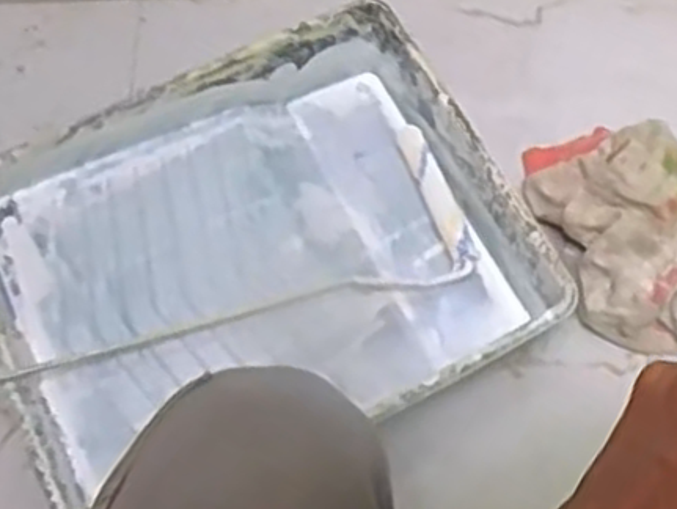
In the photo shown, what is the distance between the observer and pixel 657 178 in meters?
0.684

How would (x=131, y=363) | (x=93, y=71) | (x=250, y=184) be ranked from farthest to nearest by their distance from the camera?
(x=93, y=71)
(x=250, y=184)
(x=131, y=363)

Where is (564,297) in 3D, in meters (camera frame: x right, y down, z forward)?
(0.144, 0.027, 0.657)

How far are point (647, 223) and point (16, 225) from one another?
43.3 centimetres

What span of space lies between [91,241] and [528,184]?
311 millimetres

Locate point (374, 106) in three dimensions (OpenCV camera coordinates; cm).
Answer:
(2.8, -11.5, 80.1)

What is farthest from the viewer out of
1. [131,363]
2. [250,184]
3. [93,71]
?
[93,71]

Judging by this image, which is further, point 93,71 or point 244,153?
point 93,71

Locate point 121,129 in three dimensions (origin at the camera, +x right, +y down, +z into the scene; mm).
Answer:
(-154, -89, 743)

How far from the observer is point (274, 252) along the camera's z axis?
0.731 meters

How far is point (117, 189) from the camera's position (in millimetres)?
746

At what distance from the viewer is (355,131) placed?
2.594ft

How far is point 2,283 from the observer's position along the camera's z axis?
2.325ft

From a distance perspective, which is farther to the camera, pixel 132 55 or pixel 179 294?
pixel 132 55

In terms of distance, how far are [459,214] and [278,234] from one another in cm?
13.0

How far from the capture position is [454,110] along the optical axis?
0.716m

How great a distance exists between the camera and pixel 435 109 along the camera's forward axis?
72.9 centimetres

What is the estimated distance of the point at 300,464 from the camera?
40.8 centimetres

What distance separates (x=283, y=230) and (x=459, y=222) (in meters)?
0.126

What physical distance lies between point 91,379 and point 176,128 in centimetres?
19.4

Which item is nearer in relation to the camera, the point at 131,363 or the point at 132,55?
the point at 131,363

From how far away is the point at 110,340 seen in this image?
0.688 m

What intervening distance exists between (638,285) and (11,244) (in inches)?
16.69
